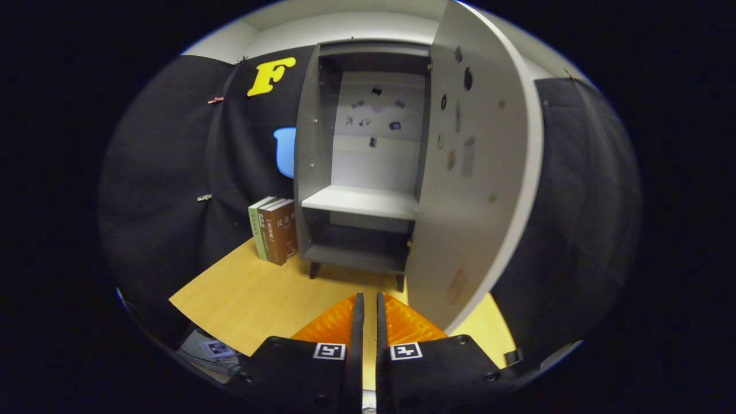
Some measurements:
Q1. How far away from the viewer does the cabinet at column 356, row 172 sit? Round it. Reply in plain English.
A1. About 30 inches from the camera.

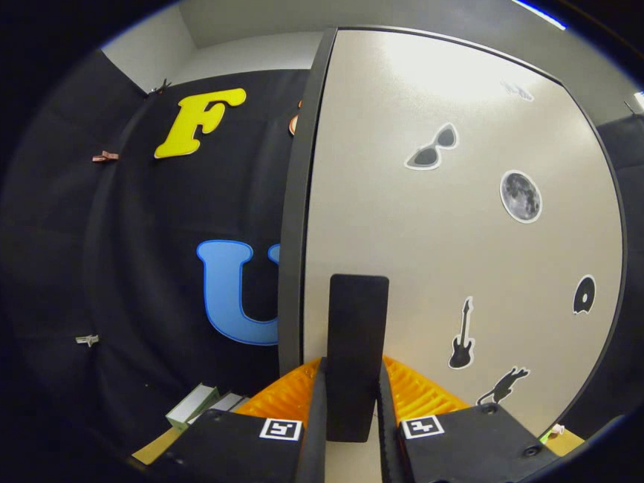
Q2. How far away from the viewer does the surface at column 294, row 331 sit? Round it. Reply in plain English.
A2. About 6 inches from the camera.

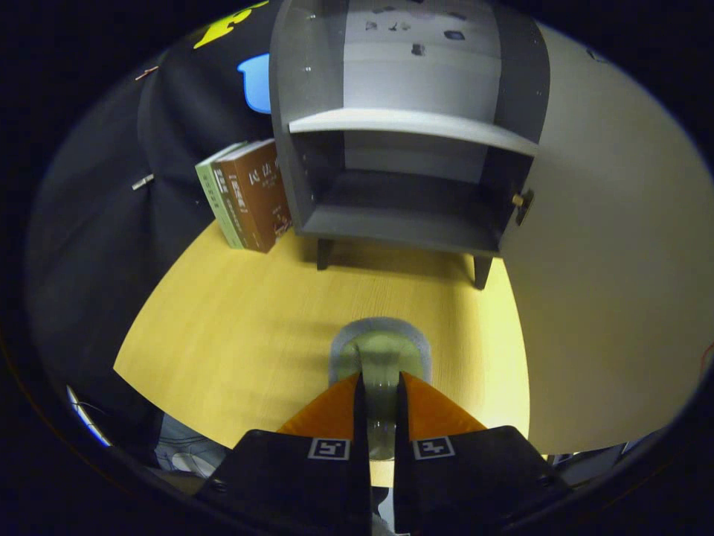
Q3. How far away from the viewer does the surface at column 210, row 417 sit? Round it. Reply in plain English.
A3. About 10 inches from the camera.

